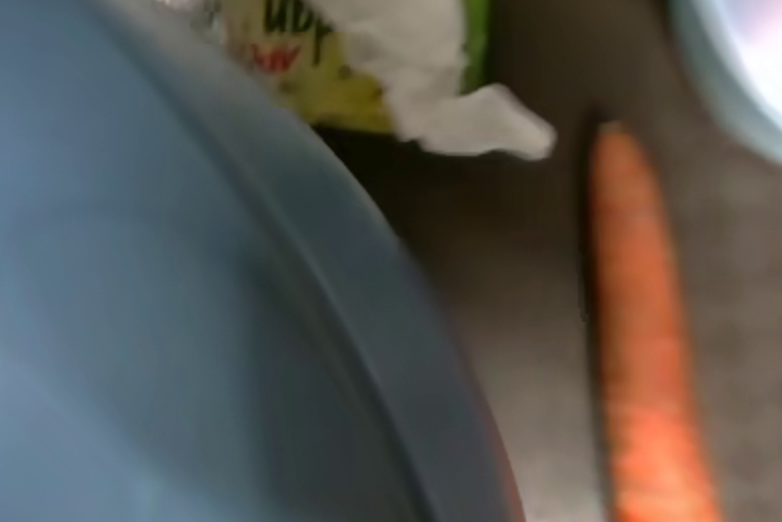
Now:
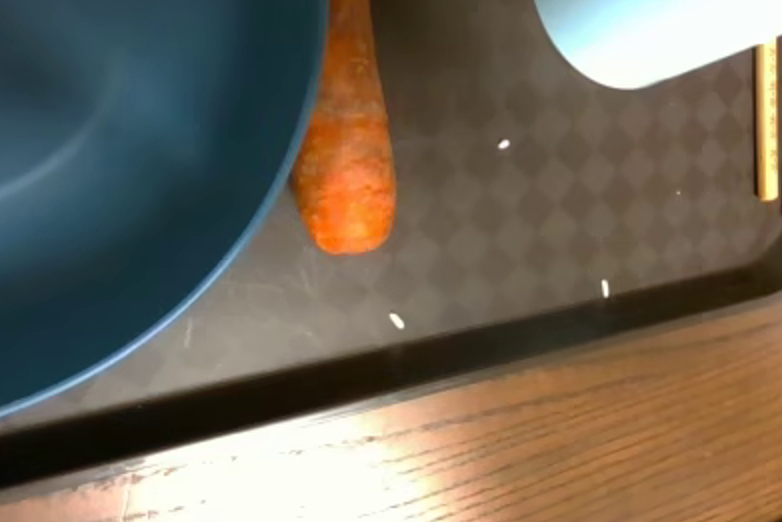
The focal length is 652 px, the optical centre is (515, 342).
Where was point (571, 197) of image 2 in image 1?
out of view
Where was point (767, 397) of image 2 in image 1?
out of view
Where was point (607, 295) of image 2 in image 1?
out of view
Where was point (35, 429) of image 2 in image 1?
out of view
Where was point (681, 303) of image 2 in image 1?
out of view
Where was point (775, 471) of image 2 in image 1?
out of view
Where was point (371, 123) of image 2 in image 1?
[703, 509]
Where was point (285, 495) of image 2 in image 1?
out of view
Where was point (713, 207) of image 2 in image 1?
out of view
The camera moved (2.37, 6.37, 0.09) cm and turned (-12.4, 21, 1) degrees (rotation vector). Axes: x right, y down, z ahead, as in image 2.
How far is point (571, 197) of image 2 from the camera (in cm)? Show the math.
In image 1: out of view, so can't triangulate
Estimated depth: about 23.4 cm
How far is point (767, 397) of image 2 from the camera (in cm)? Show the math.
In image 1: out of view, so can't triangulate
Estimated depth: about 31.1 cm
